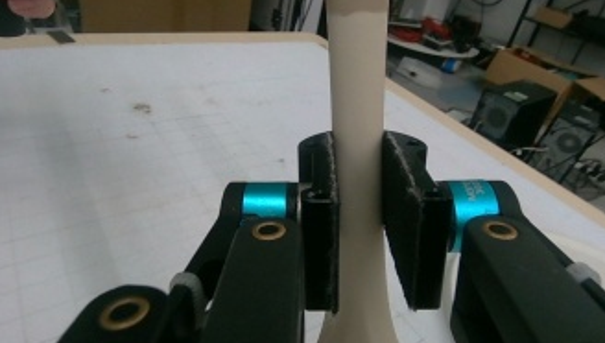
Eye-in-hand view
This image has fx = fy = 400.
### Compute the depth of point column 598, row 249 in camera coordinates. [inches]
It's about 12.8 inches away.

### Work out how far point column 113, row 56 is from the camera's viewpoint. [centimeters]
Maybe 50.8 centimeters.

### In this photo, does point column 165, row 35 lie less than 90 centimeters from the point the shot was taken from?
Yes.

